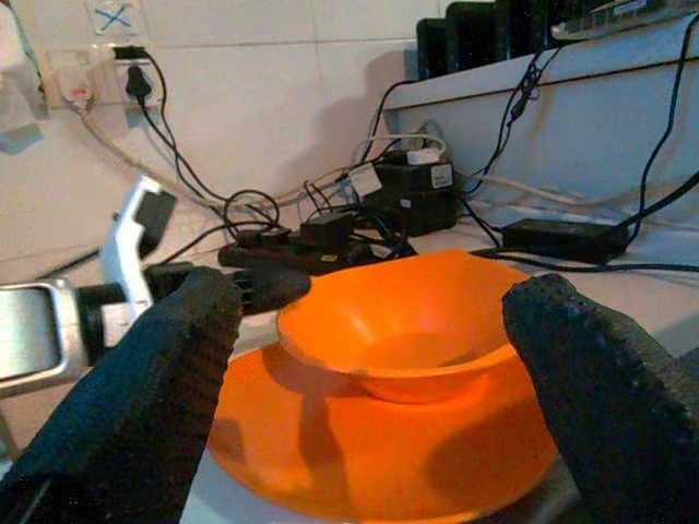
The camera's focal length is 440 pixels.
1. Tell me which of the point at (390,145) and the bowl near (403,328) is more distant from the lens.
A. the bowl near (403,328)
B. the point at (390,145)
B
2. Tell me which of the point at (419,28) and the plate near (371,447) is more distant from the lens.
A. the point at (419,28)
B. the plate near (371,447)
A
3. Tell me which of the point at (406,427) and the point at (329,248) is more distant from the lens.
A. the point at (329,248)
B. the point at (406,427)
A
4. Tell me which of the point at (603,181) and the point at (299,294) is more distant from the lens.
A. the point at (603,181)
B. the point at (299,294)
A
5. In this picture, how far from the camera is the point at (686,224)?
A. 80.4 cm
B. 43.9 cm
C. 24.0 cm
B
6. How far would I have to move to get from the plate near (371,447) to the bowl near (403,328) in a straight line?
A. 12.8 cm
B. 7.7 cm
A
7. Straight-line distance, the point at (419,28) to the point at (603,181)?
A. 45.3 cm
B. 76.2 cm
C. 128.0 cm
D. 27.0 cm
A
